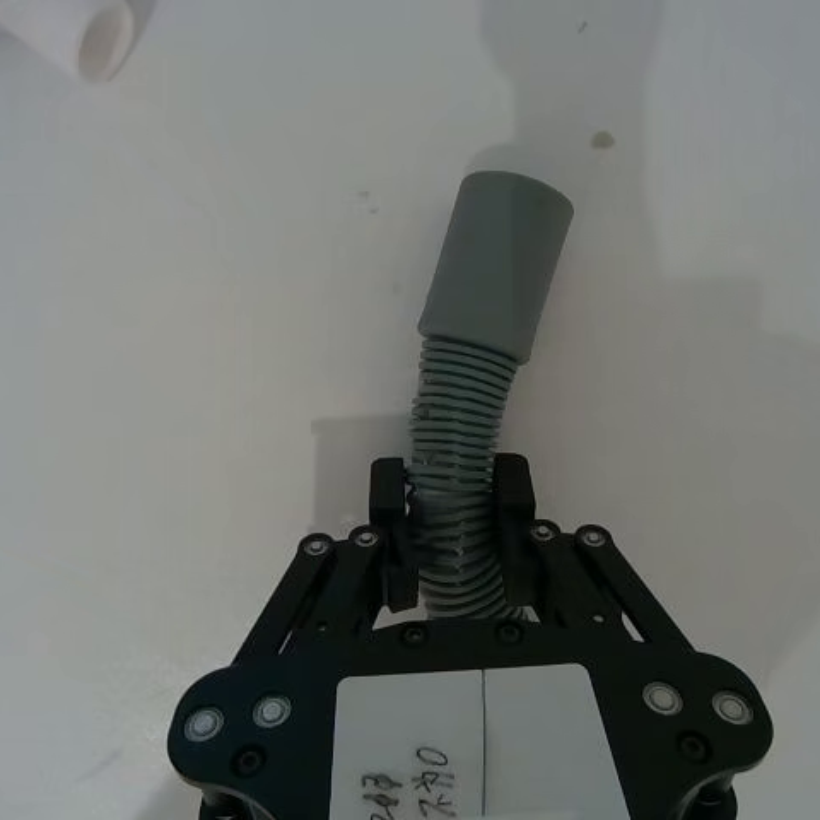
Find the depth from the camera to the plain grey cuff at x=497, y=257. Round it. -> I'd say 6 in.
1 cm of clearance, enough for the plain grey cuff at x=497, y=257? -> no
